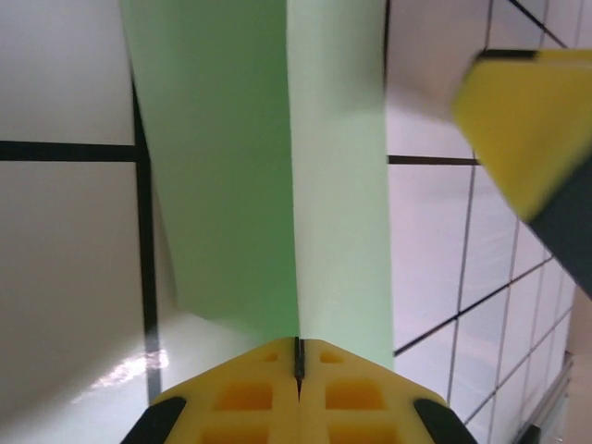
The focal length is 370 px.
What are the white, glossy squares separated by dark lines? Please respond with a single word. Tiles
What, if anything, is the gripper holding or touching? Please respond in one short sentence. The gripper appears to be touching a pale green, folded sheet at its closed fingertips.
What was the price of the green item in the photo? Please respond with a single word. Unknown
The paper at 339,184 or the surface at 265,190, farther from camera? Reply in plain English. Probably the paper at 339,184.
